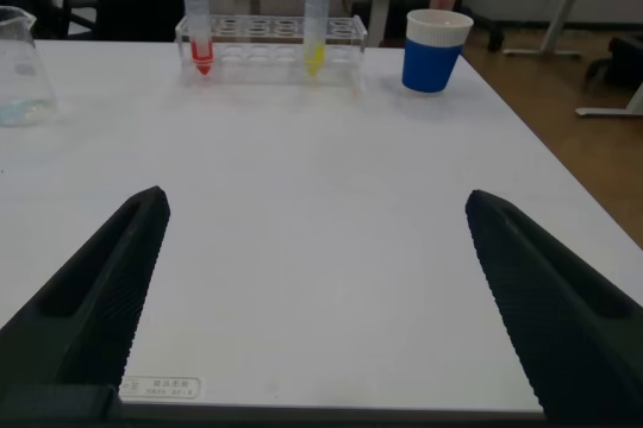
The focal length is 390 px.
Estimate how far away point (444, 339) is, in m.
0.249
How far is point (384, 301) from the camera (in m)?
0.270
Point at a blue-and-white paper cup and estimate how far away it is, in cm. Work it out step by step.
Location: (438, 27)
Edges: (404, 48), (460, 53)
Span in the image = sqrt((460 - 404)^2 + (53 - 48)^2) = 56 px
Actual span ≈ 6.7 cm
Distance = focal length * actual span / span in the image = 390 * 6.7 / 56 = 46.7 cm
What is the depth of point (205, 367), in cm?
23.1
